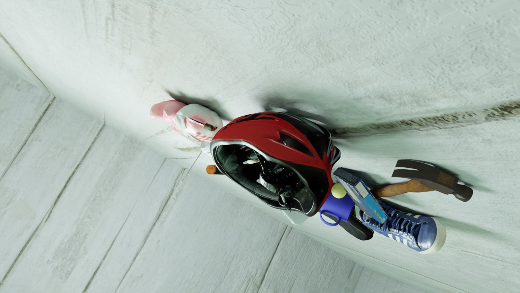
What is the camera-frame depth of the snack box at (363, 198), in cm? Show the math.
Edge pixels: (339, 167), (383, 223)
Actual size across the line of sight ≈ 16.5 cm
Size in pixels = √((383 - 339)² + (223 - 167)²) = 71 px
Focal length ≈ 370 px
Distance = focal length × actual size / size in pixels = 370 × 16.5 / 71 = 86.0 cm
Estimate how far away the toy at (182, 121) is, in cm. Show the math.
Edge pixels: (154, 104), (214, 135)
Actual size across the line of sight ≈ 17.4 cm
Size in pixels = √((214 - 154)² + (135 - 104)²) = 68 px
Distance = focal length × actual size / size in pixels = 370 × 17.4 / 68 = 94.7 cm
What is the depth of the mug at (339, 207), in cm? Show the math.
Edge pixels: (343, 188), (324, 223)
Actual size across the line of sight ≈ 11.1 cm
Size in pixels = √((343 - 324)² + (223 - 188)²) = 40 px
Distance = focal length × actual size / size in pixels = 370 × 11.1 / 40 = 102.7 cm
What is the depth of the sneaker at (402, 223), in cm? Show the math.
Edge pixels: (360, 210), (440, 248)
Actual size across the line of sight ≈ 21.6 cm
Size in pixels = √((440 - 360)² + (248 - 210)²) = 89 px
Distance = focal length × actual size / size in pixels = 370 × 21.6 / 89 = 89.8 cm
